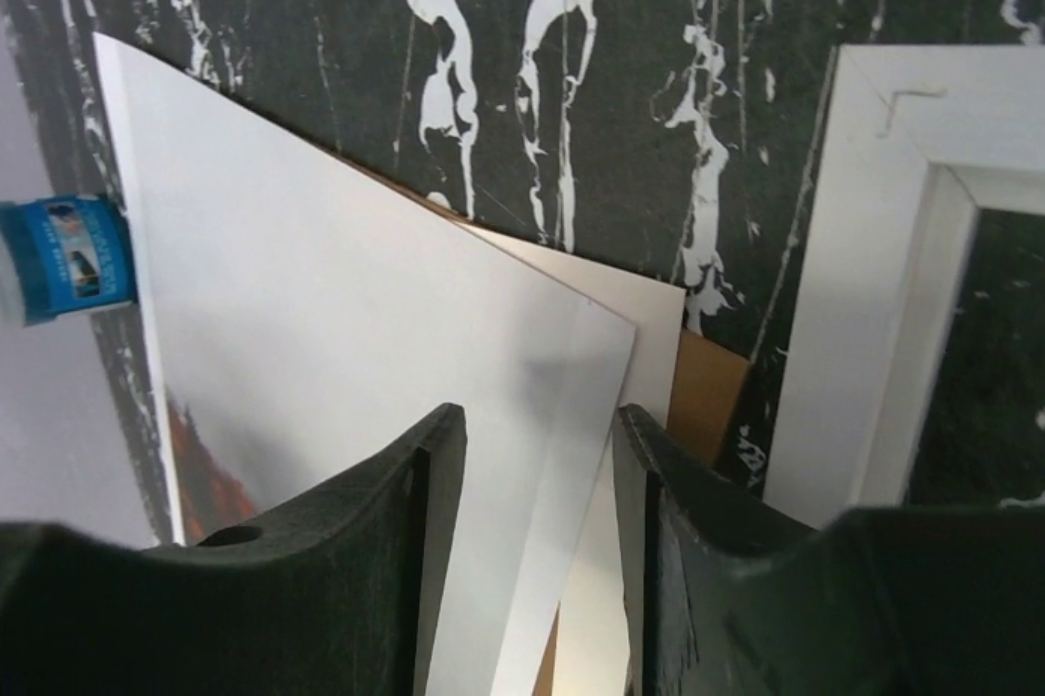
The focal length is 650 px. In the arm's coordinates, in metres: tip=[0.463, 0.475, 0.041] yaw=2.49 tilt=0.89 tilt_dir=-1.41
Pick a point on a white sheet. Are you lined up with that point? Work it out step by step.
White sheet: pixel (645, 335)
Where the gripper would land, going straight down: (580, 398)
Offset right in the picture ≈ 0.017 m
Offset up in the picture ≈ 0.019 m
Picture right, in the arm's axes = (cos(yaw), sin(yaw)) = (cos(2.49), sin(2.49)) = (-0.795, 0.606)
Picture up, in the arm's axes = (-sin(yaw), cos(yaw)) = (-0.606, -0.795)
Move = offset right * picture right + offset up * picture up = 0.017 * (-0.795, 0.606) + 0.019 * (-0.606, -0.795) = (-0.025, -0.005) m
New position = tip + move = (0.463, 0.475) + (-0.025, -0.005) = (0.438, 0.470) m
Length of the move = sqrt((-0.025)^2 + (-0.005)^2) = 0.025 m
Lined up (within 0.02 m)? 0.025 >= 0.02, so no
